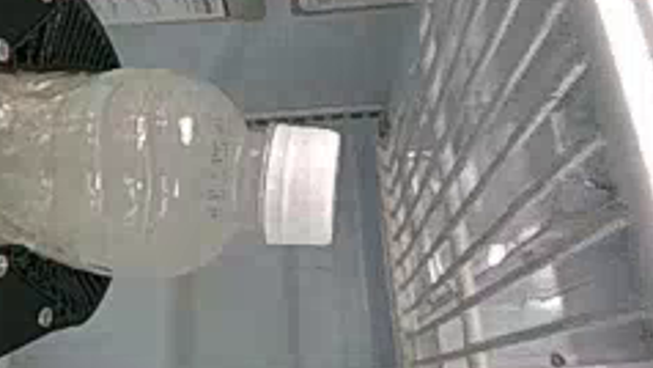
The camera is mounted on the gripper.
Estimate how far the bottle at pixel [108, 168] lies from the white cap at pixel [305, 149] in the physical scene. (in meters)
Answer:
0.046 meters
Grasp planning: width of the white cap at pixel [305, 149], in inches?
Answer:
0.7 inches
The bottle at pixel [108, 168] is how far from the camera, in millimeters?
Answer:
131 millimeters
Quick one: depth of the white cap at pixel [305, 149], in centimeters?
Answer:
14.6 centimeters
